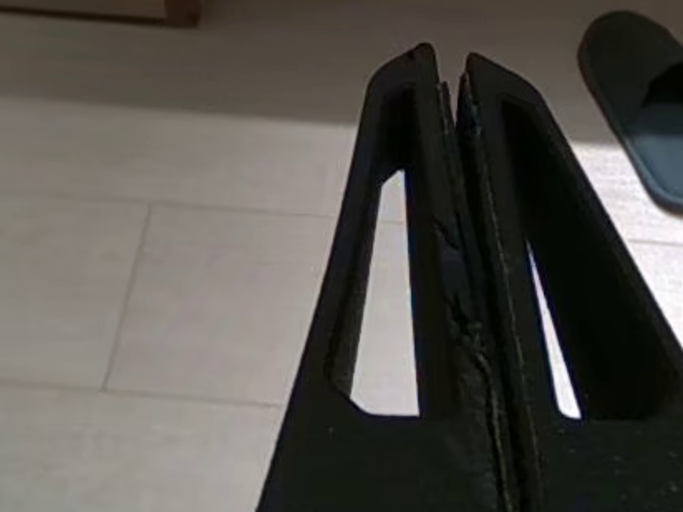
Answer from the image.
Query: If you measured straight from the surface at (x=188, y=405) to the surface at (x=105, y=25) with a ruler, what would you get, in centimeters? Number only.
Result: 47.1
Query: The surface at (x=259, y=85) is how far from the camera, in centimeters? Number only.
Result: 107.7
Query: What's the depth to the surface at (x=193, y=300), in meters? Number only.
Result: 0.910
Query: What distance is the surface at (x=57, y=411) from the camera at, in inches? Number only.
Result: 33.1
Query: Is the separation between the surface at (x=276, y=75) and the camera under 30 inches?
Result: nope
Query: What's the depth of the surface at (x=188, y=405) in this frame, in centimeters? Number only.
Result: 84.8
